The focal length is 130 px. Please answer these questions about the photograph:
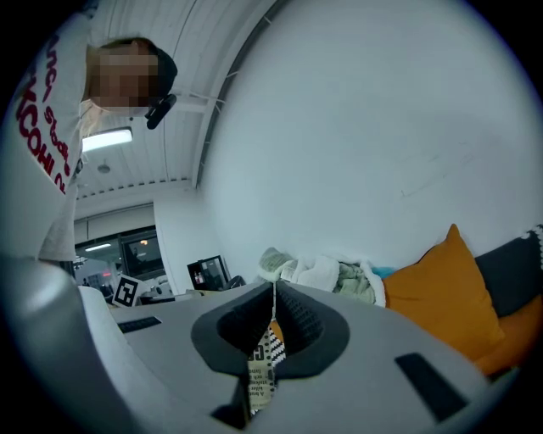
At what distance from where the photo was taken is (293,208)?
0.72 meters

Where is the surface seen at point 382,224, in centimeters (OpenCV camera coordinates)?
(40.6, 1.8, 40.4)

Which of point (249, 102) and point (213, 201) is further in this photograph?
point (213, 201)

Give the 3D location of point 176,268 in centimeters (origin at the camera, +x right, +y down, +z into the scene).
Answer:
(-190.3, 92.9, 196.1)

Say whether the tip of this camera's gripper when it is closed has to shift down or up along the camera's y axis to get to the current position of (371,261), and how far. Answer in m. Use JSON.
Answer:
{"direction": "down", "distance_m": 0.124}

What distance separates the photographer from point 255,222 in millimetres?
1061

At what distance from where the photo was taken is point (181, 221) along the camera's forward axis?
2.26 metres

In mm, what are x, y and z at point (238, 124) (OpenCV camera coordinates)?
(-360, -921, 1030)

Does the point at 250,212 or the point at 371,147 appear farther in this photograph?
the point at 250,212

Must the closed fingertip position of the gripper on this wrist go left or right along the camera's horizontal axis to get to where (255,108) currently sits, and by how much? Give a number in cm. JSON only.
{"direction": "left", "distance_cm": 15.6}

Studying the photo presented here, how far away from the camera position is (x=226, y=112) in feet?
3.84

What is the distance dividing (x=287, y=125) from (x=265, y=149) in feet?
0.77

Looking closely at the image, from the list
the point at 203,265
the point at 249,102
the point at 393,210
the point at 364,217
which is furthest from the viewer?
the point at 203,265

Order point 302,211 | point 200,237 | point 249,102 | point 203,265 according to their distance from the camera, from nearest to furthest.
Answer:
1. point 302,211
2. point 249,102
3. point 203,265
4. point 200,237

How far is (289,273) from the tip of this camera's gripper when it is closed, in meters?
0.50

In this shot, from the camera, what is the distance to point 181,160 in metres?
1.91

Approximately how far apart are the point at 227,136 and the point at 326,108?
1.17m

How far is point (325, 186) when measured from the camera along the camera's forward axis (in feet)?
1.84

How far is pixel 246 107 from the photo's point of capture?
0.90m

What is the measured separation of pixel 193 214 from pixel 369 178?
292.2 centimetres

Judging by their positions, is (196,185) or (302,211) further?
(196,185)

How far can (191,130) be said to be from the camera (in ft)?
4.81

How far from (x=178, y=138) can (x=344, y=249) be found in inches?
96.94

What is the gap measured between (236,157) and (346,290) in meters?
1.32

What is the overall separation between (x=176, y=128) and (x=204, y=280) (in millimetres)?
2382

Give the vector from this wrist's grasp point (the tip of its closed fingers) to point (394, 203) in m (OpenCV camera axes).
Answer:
(0.433, -0.113, 0.254)

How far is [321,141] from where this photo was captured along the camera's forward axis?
526 millimetres
